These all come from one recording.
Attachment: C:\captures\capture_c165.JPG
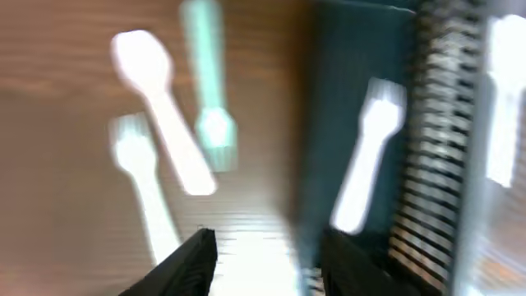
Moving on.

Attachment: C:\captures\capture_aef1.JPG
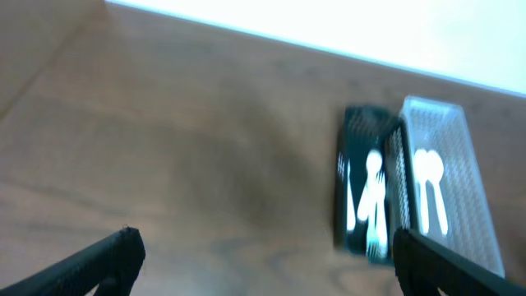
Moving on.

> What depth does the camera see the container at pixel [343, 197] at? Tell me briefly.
53.0 centimeters.
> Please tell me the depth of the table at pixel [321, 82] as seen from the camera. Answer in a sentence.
The table at pixel [321, 82] sits about 67.8 centimeters away.
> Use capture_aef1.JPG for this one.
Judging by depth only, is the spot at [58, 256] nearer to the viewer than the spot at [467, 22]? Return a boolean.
True
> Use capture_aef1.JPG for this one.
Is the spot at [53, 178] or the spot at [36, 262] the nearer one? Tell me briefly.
The spot at [36, 262].
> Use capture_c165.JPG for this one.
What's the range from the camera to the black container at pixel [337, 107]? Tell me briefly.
26.8 centimeters or so.
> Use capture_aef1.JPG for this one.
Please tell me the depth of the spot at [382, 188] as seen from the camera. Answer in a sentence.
That's 54.3 centimeters.
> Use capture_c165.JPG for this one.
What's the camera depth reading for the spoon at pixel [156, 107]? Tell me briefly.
About 25.1 centimeters.
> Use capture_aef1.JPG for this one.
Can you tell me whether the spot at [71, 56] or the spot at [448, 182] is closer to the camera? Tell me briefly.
Should be the spot at [448, 182].
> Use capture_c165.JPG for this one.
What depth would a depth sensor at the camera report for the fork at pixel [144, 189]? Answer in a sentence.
I'd estimate 25.7 centimeters.
